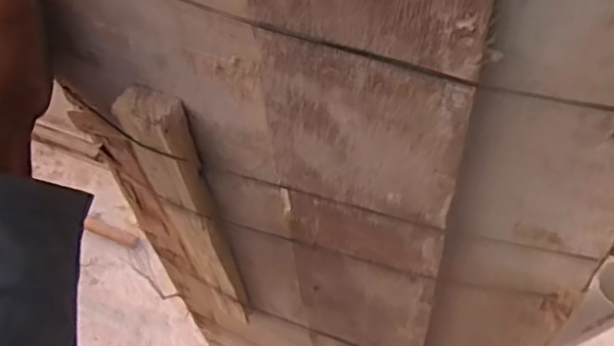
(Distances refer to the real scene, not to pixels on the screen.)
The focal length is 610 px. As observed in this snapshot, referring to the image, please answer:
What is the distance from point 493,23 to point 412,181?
0.332 ft

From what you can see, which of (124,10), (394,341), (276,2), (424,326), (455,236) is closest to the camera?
(276,2)

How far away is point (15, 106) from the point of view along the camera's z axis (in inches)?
12.96

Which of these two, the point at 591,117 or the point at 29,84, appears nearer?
the point at 591,117

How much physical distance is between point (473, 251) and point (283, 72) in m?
0.163

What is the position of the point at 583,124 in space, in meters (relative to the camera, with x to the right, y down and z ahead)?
(0.113, -0.020, 0.250)

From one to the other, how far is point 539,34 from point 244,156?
0.206 metres

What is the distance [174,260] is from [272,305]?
4.29 inches

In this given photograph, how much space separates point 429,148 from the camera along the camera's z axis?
279 millimetres

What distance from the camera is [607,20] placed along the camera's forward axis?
0.209 m

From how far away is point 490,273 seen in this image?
371mm

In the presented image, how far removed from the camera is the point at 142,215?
53.3 centimetres

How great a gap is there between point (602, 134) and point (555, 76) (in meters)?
0.037

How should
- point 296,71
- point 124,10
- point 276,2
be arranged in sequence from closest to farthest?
point 276,2 < point 296,71 < point 124,10

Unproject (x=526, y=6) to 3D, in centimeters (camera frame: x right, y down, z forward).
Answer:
(7.7, -5.9, 21.6)

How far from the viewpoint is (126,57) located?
1.140 ft

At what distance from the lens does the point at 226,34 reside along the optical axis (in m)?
0.295

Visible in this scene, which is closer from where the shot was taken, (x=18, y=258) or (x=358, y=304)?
(x=18, y=258)

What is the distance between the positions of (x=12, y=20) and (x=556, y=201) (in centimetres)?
28.0

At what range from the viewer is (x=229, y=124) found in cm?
35.8

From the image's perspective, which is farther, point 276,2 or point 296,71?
point 296,71

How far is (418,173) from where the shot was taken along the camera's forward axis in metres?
0.298

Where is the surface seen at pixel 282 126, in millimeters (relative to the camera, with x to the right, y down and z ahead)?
(-13, -24, 310)
